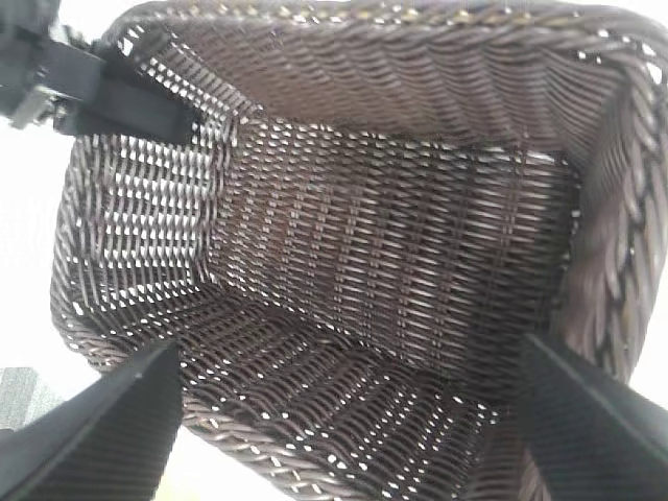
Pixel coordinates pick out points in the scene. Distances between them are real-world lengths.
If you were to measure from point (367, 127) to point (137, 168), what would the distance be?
13.4 cm

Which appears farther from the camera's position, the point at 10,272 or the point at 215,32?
the point at 10,272

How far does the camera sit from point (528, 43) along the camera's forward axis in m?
0.169

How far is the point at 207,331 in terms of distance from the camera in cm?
29.6

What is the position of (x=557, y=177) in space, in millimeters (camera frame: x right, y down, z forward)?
(101, -28, 247)

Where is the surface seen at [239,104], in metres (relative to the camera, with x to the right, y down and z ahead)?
(-0.060, -0.082, 0.329)

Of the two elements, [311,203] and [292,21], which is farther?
[311,203]

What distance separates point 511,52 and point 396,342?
151 mm

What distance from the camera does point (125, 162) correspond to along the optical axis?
0.998 feet

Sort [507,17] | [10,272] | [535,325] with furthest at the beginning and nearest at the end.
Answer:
[10,272] → [535,325] → [507,17]

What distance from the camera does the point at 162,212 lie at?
1.069 ft

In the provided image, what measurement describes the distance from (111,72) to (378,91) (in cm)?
14.3

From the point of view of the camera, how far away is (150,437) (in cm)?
10.6

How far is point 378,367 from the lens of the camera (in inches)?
10.80

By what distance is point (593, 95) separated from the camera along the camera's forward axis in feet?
0.571

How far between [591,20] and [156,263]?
0.264 metres

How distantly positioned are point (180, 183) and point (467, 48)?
20.4 centimetres

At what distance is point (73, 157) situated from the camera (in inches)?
11.35

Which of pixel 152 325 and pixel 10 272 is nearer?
pixel 152 325

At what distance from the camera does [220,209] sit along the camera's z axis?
348mm

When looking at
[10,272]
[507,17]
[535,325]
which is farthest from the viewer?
[10,272]

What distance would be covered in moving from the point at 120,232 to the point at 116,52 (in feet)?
0.321

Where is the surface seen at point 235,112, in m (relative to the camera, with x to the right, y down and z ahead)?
(-0.064, -0.079, 0.335)
